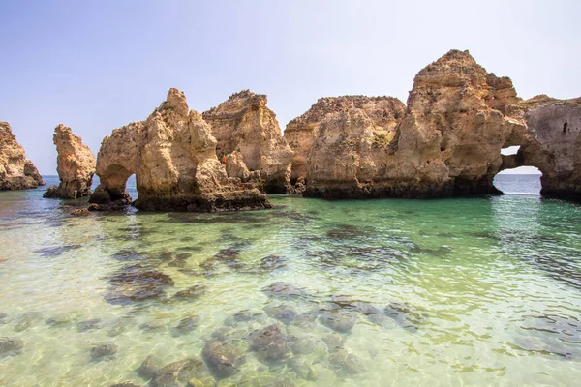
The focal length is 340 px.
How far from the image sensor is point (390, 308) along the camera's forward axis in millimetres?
6488

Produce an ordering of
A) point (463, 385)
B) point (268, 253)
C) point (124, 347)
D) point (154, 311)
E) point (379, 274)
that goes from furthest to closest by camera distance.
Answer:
point (268, 253), point (379, 274), point (154, 311), point (124, 347), point (463, 385)

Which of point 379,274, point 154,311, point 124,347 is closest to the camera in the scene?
point 124,347

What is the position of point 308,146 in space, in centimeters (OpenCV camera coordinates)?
(257, -674, 4841)

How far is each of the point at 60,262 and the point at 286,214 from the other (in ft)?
40.1

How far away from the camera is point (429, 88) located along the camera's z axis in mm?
30062

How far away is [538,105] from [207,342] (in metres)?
36.5

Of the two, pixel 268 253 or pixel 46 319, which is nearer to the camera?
pixel 46 319

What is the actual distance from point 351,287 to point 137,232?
1035cm

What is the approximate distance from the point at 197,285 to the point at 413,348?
4.77 metres

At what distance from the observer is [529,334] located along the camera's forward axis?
5477mm

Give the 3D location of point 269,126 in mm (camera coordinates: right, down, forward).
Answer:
(-2522, -8154, 40844)

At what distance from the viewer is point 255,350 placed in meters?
5.06

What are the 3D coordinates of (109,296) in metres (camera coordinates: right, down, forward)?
(-3.81, 2.18, 7.12)

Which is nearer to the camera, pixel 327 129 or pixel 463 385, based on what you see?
pixel 463 385

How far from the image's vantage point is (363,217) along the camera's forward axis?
732 inches

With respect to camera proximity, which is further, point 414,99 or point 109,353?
point 414,99

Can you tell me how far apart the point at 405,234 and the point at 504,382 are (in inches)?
368

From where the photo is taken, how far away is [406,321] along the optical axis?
593 cm

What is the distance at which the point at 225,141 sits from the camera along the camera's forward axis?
43.9m

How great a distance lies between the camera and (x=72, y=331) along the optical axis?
18.5 feet

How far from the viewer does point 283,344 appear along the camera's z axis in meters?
5.21

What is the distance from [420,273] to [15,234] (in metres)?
16.0
